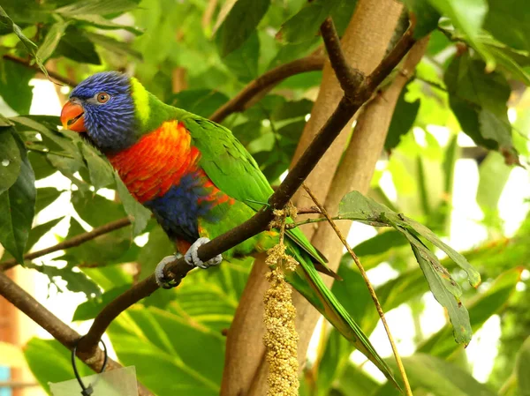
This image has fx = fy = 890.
**Question:** real length of the parrot?
(1) 12.3cm
(2) 25.5cm
(3) 109.9cm
(4) 52.9cm
**Answer:** (2)

**Question:** Quick one: is the parrot under 14cm wide?
(1) No
(2) Yes
**Answer:** (2)

**Question:** What's the camera depth reading for the parrot?
(1) 51.8cm
(2) 96.5cm
**Answer:** (1)

